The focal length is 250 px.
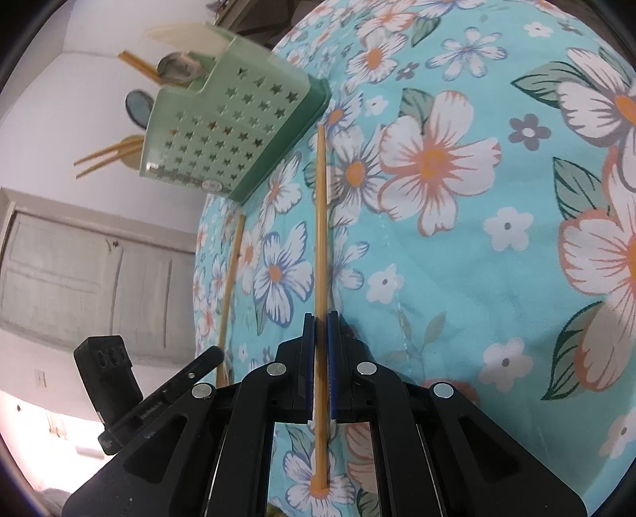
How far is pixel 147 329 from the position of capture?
4.091 feet

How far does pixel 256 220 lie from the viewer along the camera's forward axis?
0.230m

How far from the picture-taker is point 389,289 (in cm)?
10.1

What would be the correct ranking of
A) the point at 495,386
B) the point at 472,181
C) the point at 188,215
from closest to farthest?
1. the point at 495,386
2. the point at 472,181
3. the point at 188,215

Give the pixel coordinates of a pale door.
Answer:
[80,278]

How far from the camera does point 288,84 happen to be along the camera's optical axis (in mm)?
162

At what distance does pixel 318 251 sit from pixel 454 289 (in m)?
0.078

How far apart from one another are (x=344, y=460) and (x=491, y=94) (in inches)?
7.43

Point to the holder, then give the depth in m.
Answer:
[223,131], 0.184 m

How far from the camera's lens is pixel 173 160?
0.648 feet

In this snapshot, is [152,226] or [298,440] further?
[152,226]

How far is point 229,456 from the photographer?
0.042 metres

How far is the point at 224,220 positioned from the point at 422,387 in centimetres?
31.9

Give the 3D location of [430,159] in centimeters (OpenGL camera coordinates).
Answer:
(4.7, 4.5, -9.5)

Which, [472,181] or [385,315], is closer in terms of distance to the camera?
[472,181]

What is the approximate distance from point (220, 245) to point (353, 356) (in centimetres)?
27.0

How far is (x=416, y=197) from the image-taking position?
3.88 inches

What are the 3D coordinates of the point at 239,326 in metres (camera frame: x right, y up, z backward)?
(-0.082, -0.062, -0.217)

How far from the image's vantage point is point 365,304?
0.358 feet
